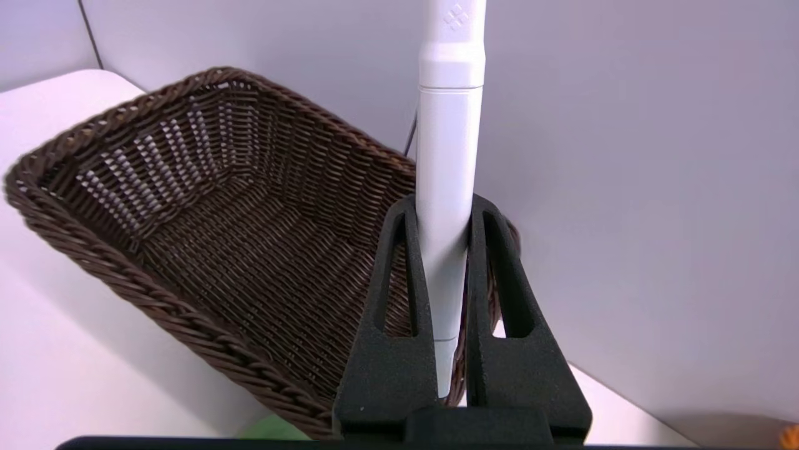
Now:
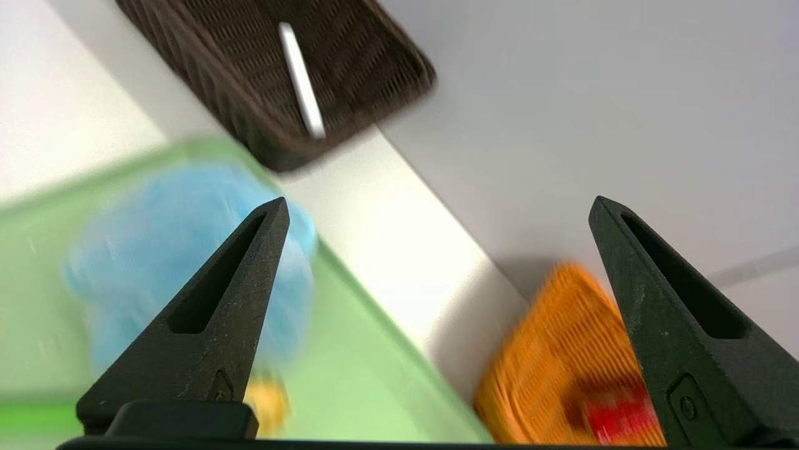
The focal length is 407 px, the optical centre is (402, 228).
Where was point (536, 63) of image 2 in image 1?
[669, 200]
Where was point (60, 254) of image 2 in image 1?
out of view
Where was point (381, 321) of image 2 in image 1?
out of view
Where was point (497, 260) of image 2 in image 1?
[663, 417]
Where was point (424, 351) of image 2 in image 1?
out of view
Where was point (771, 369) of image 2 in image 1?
on the gripper
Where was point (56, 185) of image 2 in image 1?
out of view
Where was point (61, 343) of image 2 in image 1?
out of view
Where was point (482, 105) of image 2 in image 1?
[596, 255]
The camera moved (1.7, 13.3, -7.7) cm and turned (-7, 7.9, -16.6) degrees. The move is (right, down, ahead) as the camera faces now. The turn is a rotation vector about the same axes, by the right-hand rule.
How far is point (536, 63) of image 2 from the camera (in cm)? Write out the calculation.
Match in image 1: (669, 200)
Lens distortion: small
Corrected for the turn = (669, 200) rotated by (7, -7.9, 16.6) degrees = (601, 219)
Parallax in y = 219 - 63 = 156 px
Pixels from centre = 219 - 228 = -9 px
Depth = (focal length * move down - pixels from centre * move ahead) / parallax = (407 * 13.3 - (-9) * (-7.7)) / 156 = (5413.1 - 69.3) / 156 = 5343.8 / 156 = 34.3 cm
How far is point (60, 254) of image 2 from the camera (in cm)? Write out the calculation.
Match in image 1: out of view, so can't triangulate
Depth by eye ≈ 25.8 cm
